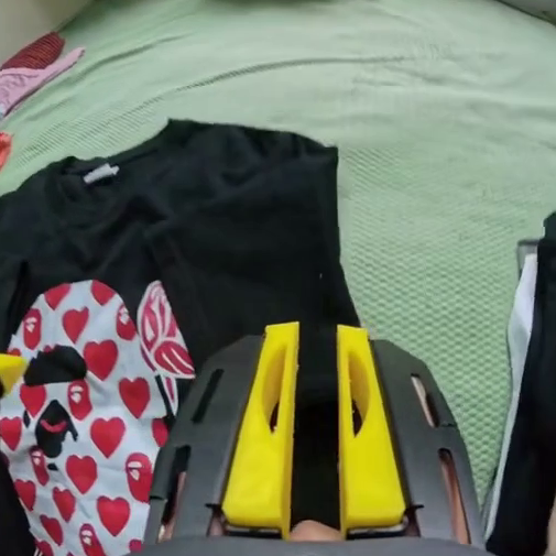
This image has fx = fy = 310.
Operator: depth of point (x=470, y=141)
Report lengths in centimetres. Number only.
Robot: 28.1
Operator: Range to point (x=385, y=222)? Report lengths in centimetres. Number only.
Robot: 25.2
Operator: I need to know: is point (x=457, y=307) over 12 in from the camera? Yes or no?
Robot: No.
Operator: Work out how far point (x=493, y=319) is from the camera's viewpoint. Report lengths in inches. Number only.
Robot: 7.7
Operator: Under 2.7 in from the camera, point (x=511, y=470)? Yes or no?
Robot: No.
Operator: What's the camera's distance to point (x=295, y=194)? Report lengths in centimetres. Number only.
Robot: 25.9
